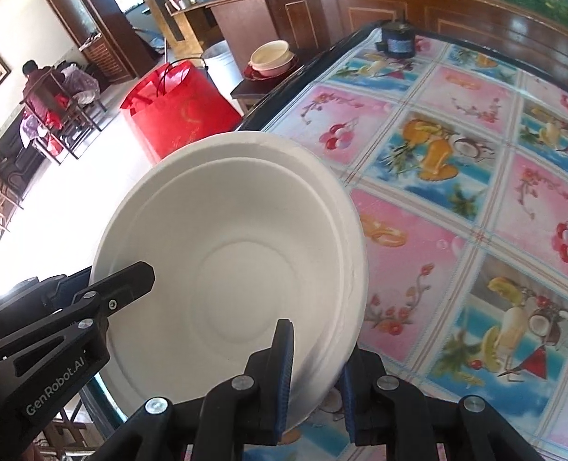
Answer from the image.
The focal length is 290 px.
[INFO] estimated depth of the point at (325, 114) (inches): 13.6
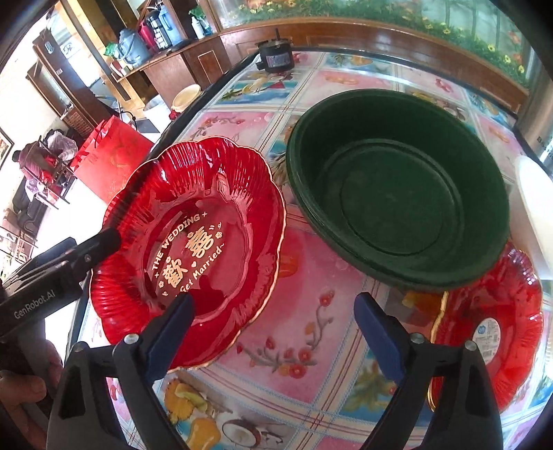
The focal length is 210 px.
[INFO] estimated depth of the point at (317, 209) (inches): 4.5
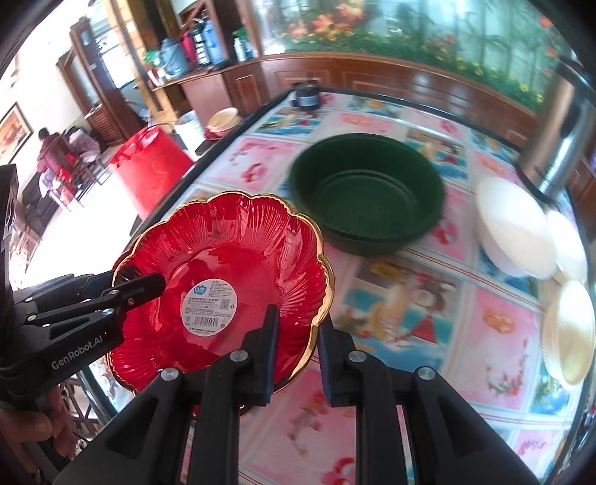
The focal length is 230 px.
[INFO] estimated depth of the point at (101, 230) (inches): 58.9
